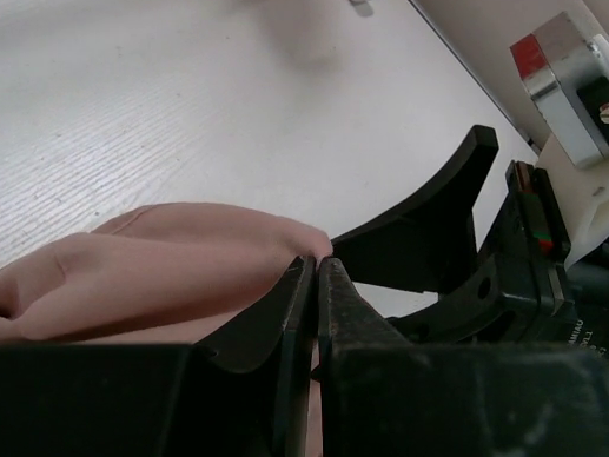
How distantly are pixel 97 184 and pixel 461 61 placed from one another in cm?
50.6

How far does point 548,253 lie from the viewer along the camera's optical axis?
154mm

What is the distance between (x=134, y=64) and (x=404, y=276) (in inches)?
11.19

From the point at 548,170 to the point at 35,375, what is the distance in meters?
0.194

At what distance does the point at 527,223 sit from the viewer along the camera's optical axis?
16.2 cm

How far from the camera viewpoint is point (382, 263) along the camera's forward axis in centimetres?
24.7

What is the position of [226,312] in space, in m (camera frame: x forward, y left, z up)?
(0.216, 0.035, -0.039)

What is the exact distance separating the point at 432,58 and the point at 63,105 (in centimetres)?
43.5

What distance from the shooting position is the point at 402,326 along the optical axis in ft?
0.593

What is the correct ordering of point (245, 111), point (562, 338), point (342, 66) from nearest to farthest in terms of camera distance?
point (562, 338)
point (245, 111)
point (342, 66)

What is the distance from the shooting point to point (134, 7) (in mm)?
399

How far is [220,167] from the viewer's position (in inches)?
15.28

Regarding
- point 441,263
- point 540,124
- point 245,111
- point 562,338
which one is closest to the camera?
point 562,338

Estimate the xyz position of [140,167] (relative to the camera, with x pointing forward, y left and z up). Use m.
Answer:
(0.357, 0.124, 0.046)

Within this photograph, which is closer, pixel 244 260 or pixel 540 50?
pixel 540 50

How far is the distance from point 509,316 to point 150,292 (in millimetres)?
152

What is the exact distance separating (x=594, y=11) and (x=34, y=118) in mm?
605

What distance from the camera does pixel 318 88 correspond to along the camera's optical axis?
46.8 cm

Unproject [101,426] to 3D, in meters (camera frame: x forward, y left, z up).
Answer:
(0.032, 0.013, -0.013)

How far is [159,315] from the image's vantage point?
21.6 centimetres

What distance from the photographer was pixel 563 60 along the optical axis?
0.430 feet

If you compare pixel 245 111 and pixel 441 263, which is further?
pixel 245 111
